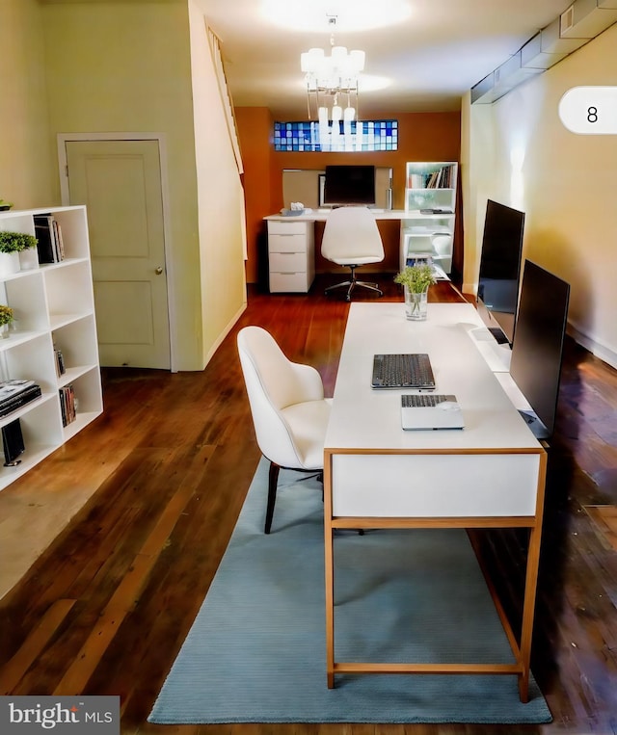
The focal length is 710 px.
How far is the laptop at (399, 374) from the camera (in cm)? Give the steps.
Endpoints: (372, 372), (433, 373)
Physical size ≈ 22.6 cm
Apparent size = √((433 − 372)² + (373 − 372)²) = 61 px
Depth = focal length × physical size ÷ apparent size = 710 × 22.6 ÷ 61 = 263.0 cm
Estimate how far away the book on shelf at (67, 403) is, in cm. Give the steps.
Endpoints: (66, 386), (70, 423)
Physical size ≈ 22.4 cm
Apparent size = √((70 − 66)² + (423 − 386)²) = 37 px
Depth = focal length × physical size ÷ apparent size = 710 × 22.4 ÷ 37 = 429.8 cm
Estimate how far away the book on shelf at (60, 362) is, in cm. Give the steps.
Endpoints: (56, 348), (61, 376)
Physical size ≈ 16.8 cm
Apparent size = √((61 − 56)² + (376 − 348)²) = 28 px
Depth = focal length × physical size ÷ apparent size = 710 × 16.8 ÷ 28 = 426.0 cm
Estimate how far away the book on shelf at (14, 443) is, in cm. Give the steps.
Endpoints: (11, 422), (15, 466)
Physical size ≈ 22.6 cm
Apparent size = √((15 − 11)² + (466 − 422)²) = 44 px
Depth = focal length × physical size ÷ apparent size = 710 × 22.6 ÷ 44 = 364.7 cm
